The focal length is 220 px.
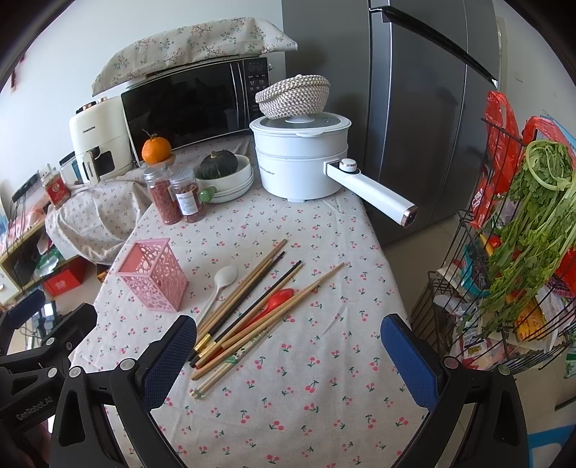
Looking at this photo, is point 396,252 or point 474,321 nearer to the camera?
point 474,321

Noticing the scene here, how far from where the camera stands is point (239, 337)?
28.3 cm

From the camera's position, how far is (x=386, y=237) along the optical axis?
763 mm

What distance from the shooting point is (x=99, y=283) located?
0.72 m

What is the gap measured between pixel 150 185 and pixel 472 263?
648 millimetres

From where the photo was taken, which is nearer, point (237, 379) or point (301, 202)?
point (237, 379)

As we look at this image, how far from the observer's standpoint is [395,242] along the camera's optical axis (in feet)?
2.70

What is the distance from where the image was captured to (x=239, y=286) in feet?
1.16

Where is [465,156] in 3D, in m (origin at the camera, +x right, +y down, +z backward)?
(0.747, -0.412, -0.651)

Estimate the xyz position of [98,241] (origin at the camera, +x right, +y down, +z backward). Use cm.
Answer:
(-69.7, -4.5, -58.7)

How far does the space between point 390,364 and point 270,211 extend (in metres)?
0.39

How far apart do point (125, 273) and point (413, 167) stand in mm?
744

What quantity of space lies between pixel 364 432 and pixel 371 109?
0.65m

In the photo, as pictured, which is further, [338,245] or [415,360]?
[338,245]

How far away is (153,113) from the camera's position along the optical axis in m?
0.45

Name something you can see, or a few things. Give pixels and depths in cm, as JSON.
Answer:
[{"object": "red spoon", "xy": [277, 301], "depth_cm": 32.5}]

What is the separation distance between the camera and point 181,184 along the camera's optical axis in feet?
1.35

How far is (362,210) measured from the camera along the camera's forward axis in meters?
0.49
